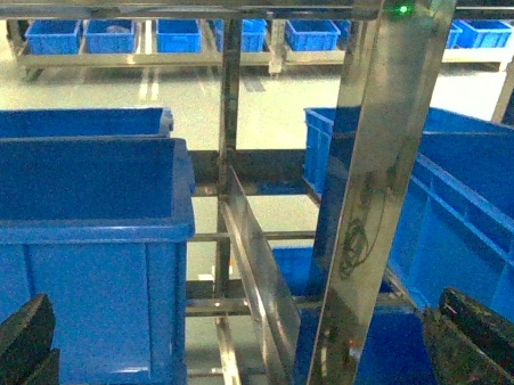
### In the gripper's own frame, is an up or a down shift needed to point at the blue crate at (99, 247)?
Down.

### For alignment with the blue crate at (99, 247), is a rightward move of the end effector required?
No.

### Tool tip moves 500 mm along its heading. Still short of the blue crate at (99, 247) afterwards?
No.

